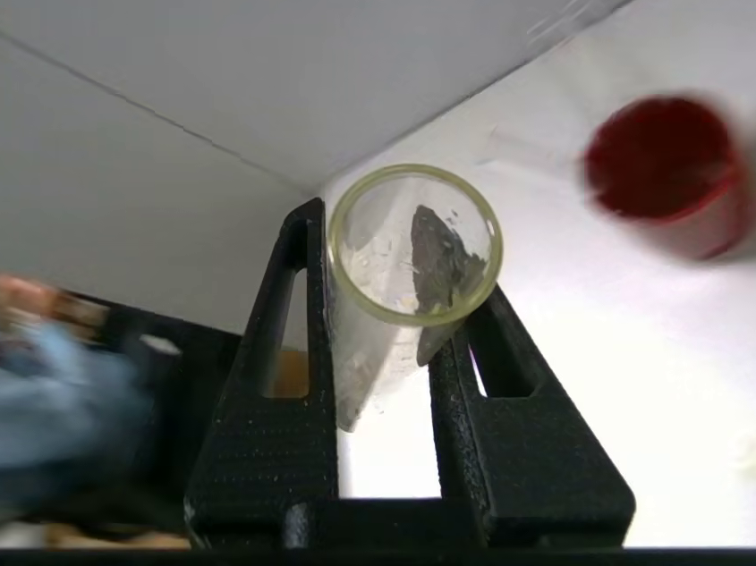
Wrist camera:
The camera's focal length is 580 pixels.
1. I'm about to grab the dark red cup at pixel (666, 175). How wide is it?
I'd estimate 4.1 inches.
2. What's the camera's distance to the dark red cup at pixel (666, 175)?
Roughly 15.0 inches.
